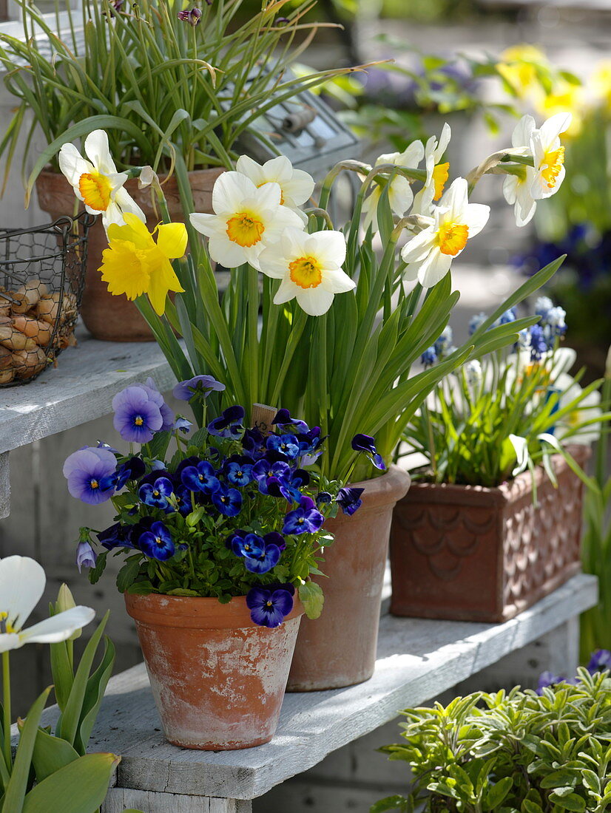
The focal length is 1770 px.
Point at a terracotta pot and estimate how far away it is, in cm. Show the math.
Pixel: (350, 593)
Opposite edges: (320, 689), (392, 465)
Apparent size = √((392 - 320)² + (689 - 465)²) = 235 px
Real size ≈ 21.8 cm
Depth = focal length · real size / apparent size = 1770 · 21.8 / 235 = 164.2 cm
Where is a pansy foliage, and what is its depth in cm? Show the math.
Pixel: (213, 505)
Opposite edges: (64, 471), (331, 535)
Apparent size = √((331 - 64)² + (535 - 471)²) = 275 px
Real size ≈ 22.7 cm
Depth = focal length · real size / apparent size = 1770 · 22.7 / 275 = 146.1 cm
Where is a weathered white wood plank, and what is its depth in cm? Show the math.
Pixel: (322, 713)
Opposite edges: (119, 774), (595, 599)
Apparent size = √((595 - 119)² + (774 - 599)²) = 507 px
Real size ≈ 46.7 cm
Depth = focal length · real size / apparent size = 1770 · 46.7 / 507 = 163.0 cm
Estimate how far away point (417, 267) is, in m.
1.50
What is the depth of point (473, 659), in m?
1.78
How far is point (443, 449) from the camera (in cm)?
187.8
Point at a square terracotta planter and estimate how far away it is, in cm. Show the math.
Pixel: (485, 545)
Opposite edges: (392, 580), (581, 511)
Apparent size = √((581 - 392)² + (580 - 511)²) = 201 px
Real size ≈ 21.1 cm
Depth = focal length · real size / apparent size = 1770 · 21.1 / 201 = 185.8 cm
